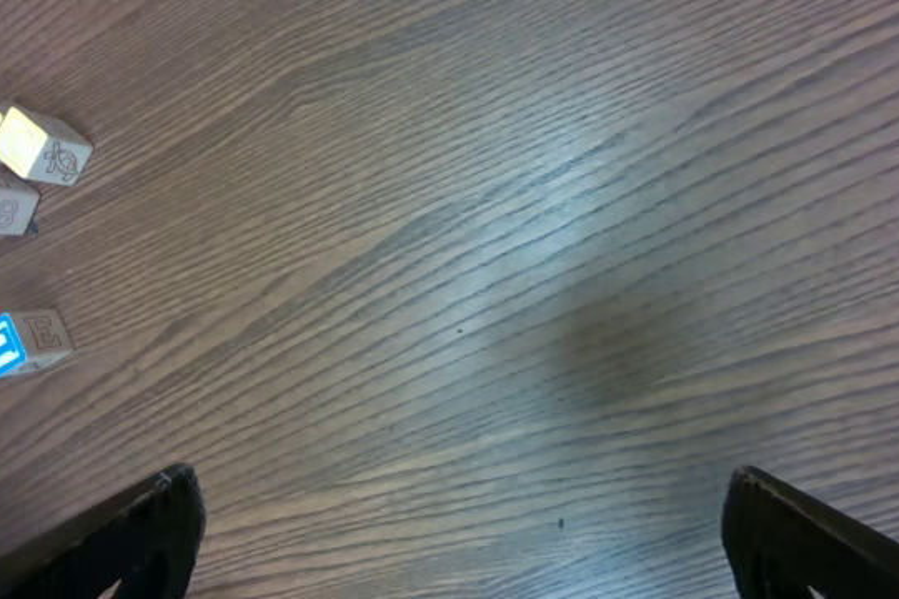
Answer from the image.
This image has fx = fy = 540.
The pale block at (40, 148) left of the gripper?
yes
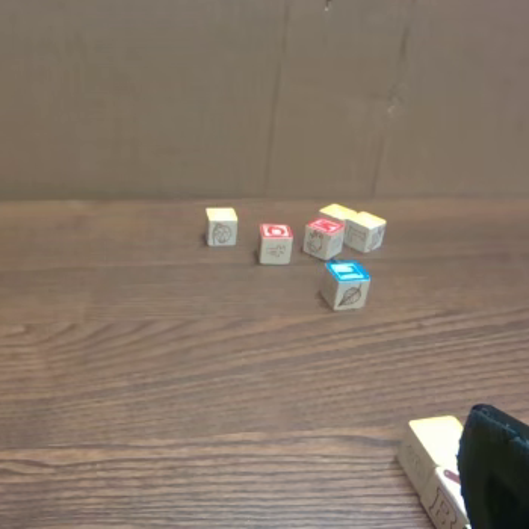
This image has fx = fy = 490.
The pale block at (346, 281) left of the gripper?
no
